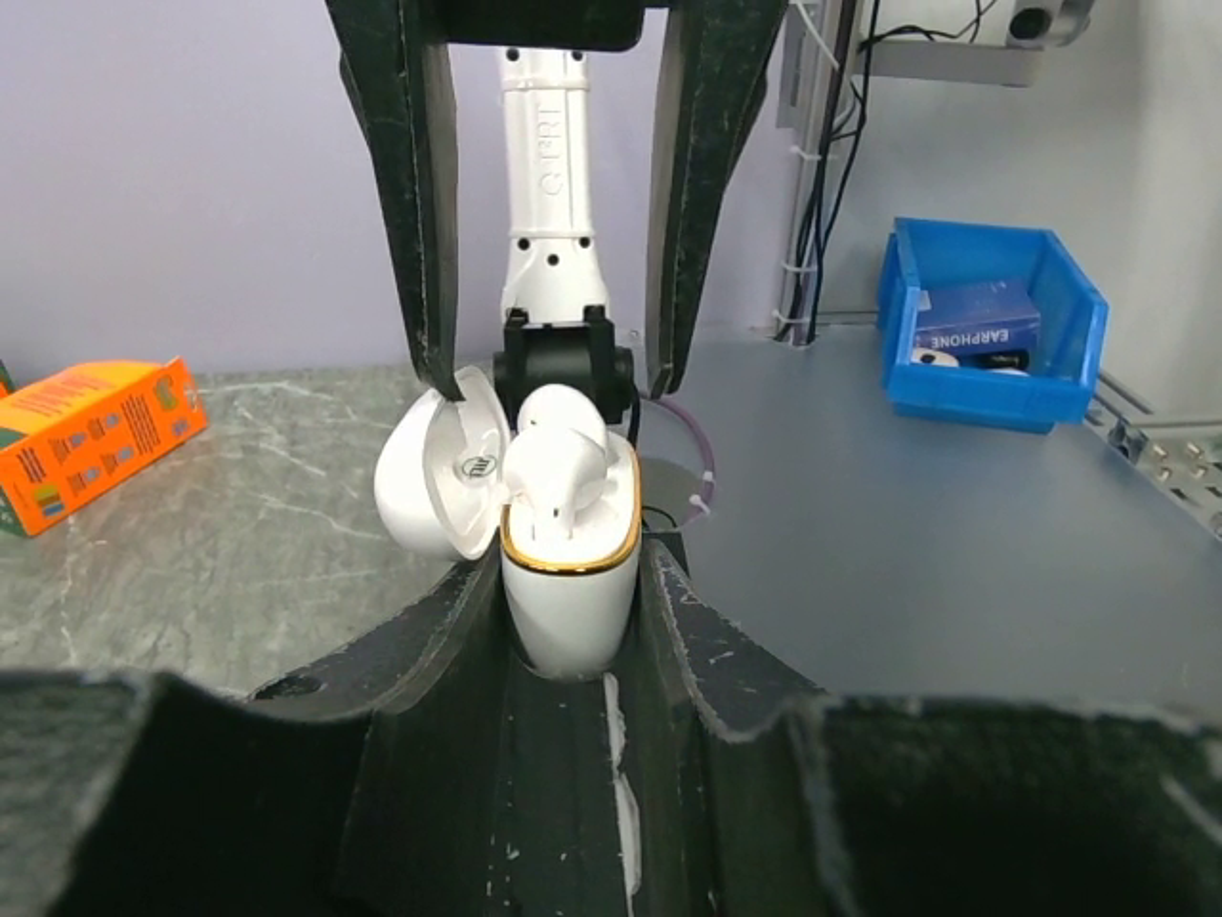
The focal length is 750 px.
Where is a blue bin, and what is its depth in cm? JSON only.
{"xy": [930, 253], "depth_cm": 76.8}
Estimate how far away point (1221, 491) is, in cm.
56.3
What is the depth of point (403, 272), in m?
0.115
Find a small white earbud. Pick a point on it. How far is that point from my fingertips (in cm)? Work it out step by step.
Where the fingertips would meet: pixel (578, 552), depth ≈ 14.9 cm
Small white earbud: pixel (554, 463), depth ≈ 11.7 cm
Ahead = object depth − fingertip depth = 11.7 − 14.9 = -3.2 cm
Right of the fingertips ≈ -0.3 cm
Down from the fingertips ≈ -1.8 cm
Distance = √(ahead² + right² + down²) = √((-3.2)² + (-0.3)² + (-1.8)²) = 3.7 cm
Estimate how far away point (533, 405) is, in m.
0.135
